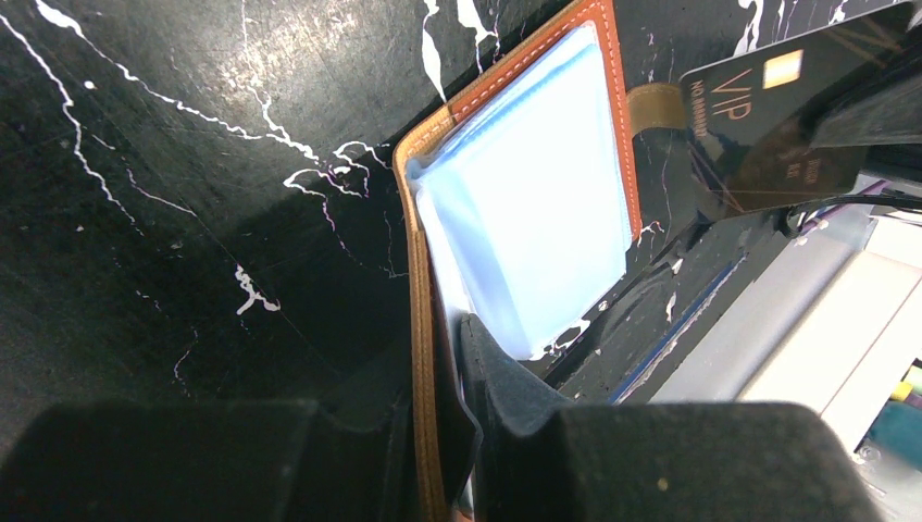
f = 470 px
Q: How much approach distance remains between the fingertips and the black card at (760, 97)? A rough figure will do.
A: 5 cm
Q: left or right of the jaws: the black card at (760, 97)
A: right
